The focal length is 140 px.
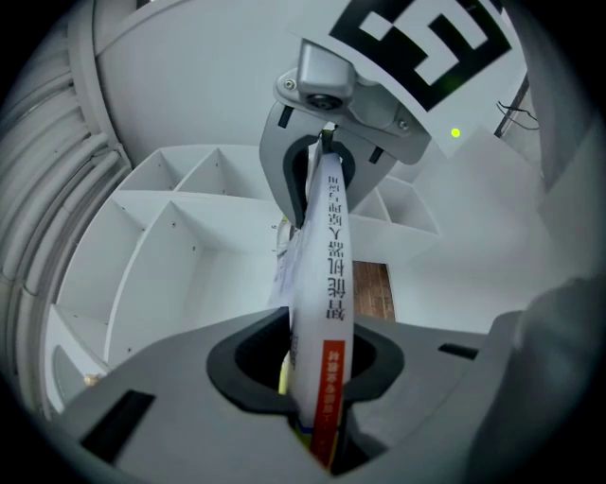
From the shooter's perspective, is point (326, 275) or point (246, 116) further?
point (246, 116)

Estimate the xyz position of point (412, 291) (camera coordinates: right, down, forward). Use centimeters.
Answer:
(40.0, 18.6, 42.3)

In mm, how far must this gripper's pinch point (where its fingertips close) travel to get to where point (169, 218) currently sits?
394

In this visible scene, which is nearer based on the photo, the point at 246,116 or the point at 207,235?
the point at 207,235

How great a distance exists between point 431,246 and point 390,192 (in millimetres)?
284

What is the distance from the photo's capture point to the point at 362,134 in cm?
7.3

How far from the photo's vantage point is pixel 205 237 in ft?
1.36

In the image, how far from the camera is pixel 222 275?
437 millimetres

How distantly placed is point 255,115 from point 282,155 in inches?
31.55

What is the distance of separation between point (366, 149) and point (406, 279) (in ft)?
1.83

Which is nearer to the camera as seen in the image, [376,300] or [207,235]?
[207,235]

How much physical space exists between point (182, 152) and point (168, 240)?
0.43m

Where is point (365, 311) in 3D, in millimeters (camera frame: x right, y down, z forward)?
(265, 293, 522)

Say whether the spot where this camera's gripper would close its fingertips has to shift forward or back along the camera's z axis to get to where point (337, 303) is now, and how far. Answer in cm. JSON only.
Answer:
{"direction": "back", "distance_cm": 4.8}

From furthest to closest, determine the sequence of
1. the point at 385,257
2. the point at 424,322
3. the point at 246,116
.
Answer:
1. the point at 246,116
2. the point at 385,257
3. the point at 424,322

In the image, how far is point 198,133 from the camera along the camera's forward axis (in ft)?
2.03

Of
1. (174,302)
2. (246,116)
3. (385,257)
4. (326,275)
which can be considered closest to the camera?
(326,275)

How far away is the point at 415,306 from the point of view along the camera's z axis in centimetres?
39.6

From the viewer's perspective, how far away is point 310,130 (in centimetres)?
7.8

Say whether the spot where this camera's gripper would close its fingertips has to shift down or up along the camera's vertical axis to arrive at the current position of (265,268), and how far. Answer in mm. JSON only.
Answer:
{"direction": "down", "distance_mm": 45}

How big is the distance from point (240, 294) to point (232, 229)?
0.688 ft

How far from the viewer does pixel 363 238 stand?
1.320 ft

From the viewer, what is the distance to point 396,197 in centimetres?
56.5

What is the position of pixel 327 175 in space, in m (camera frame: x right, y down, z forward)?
(0.020, -0.050, 0.104)

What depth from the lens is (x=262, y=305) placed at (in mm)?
413

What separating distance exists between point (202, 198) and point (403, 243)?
59.5cm

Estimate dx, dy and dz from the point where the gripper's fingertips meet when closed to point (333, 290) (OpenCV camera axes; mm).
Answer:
(8, -29, -44)
